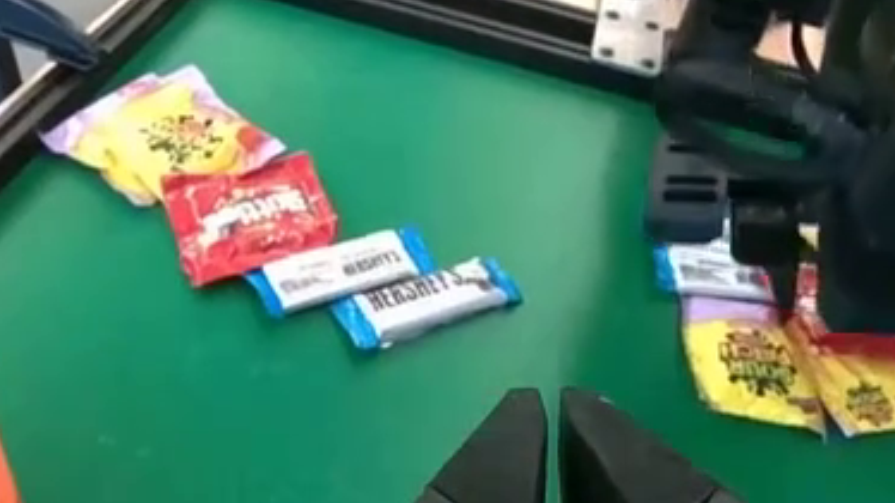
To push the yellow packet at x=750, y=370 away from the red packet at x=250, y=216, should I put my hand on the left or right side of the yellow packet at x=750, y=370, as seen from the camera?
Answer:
left
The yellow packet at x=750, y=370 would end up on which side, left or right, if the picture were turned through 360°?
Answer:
right
